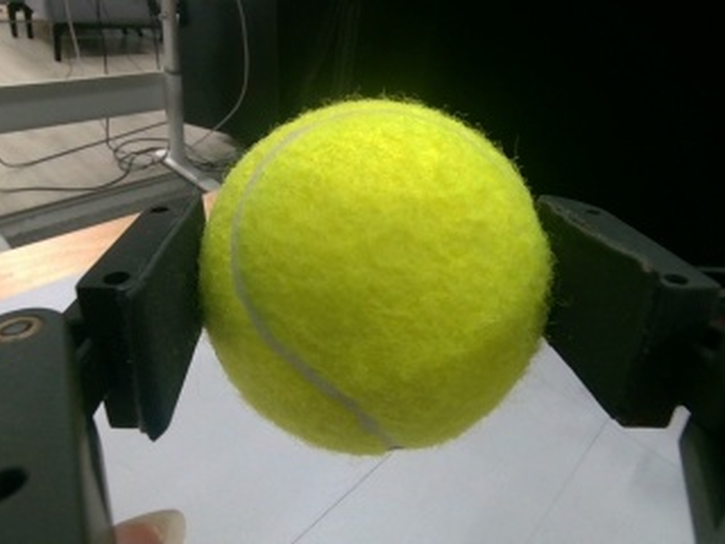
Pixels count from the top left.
Query: Find the depth of the ball at pixel [374, 273]. Report lengths in m. Tell me briefly.
Result: 0.08 metres from the camera.
Query: Distance, pixel [513, 35] to pixel [263, 273]? Report lengths in m. Tell me briefly.
Result: Straight line: 1.23 metres.
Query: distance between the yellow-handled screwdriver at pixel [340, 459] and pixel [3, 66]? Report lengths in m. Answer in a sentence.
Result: I can't spot any yellow-handled screwdriver.
